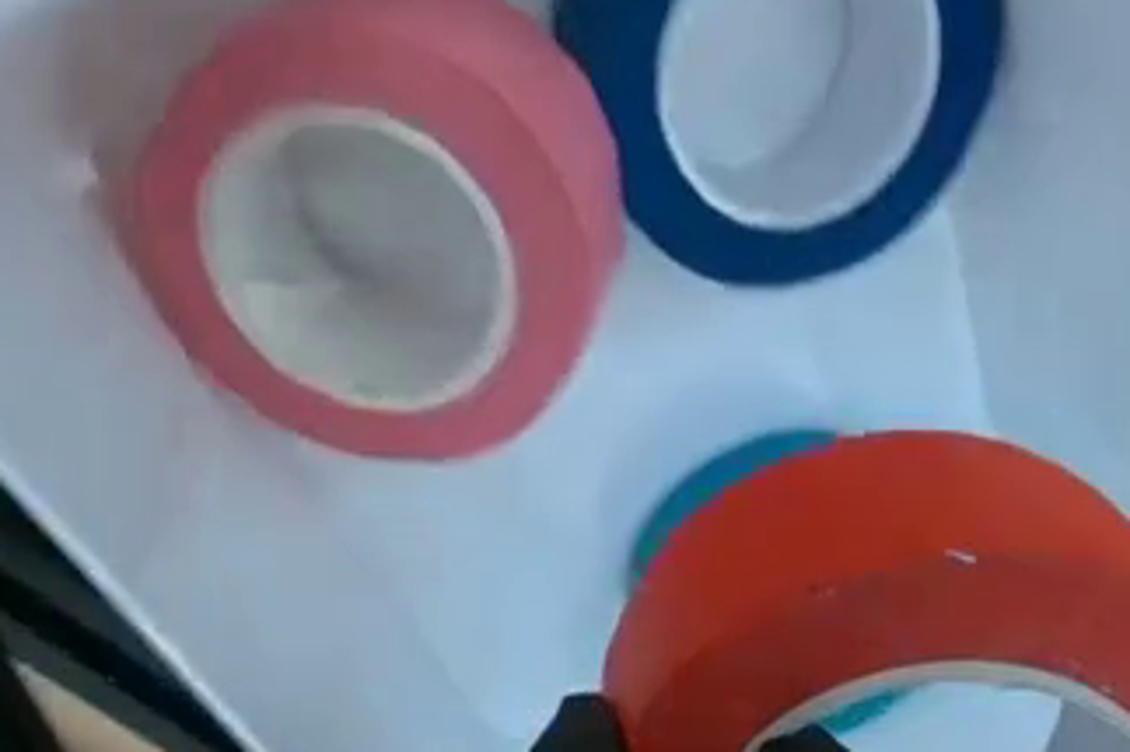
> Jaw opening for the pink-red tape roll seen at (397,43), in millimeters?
Probably around 62 mm.
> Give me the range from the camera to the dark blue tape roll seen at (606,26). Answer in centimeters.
It's about 15.7 cm away.
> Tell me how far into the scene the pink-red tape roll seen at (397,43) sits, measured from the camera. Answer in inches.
5.3 in from the camera.
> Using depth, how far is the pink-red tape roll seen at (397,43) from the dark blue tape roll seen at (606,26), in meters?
About 0.036 m apart.
